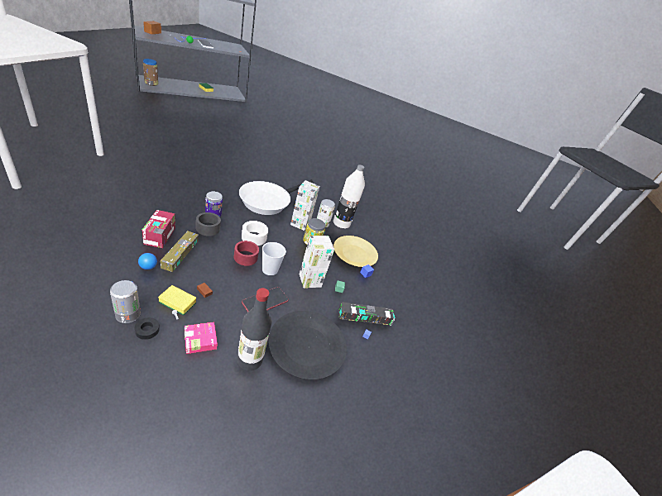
The distance between the lens and point (217, 201) is 4.7 feet.
The distance between the lens and point (279, 193) is 5.7 feet.
The distance between the lens and point (419, 195) is 7.0 feet.
